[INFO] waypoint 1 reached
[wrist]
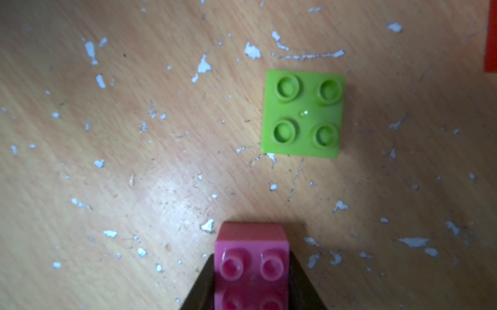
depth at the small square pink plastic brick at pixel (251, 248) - 0.077 m
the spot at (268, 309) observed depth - 0.076 m
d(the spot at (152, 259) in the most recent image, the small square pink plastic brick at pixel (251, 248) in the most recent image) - 0.059 m
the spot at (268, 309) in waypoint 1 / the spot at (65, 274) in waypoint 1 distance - 0.112 m
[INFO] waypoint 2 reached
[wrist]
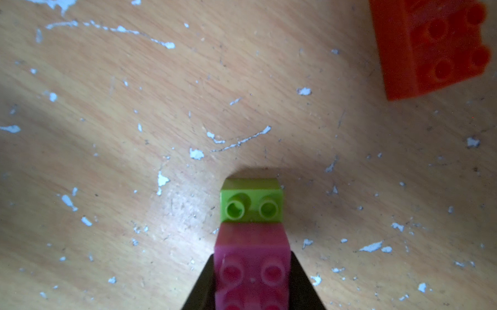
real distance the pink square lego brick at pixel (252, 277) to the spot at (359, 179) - 0.083 m
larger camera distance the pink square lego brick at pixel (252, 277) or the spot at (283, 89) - The spot at (283, 89)
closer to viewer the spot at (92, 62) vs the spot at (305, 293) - The spot at (305, 293)
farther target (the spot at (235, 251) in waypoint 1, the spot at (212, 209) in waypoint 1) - The spot at (212, 209) in waypoint 1
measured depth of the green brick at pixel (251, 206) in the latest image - 0.092 m
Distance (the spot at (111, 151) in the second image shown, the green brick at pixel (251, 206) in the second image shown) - 0.086 m
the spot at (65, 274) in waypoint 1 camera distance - 0.100 m
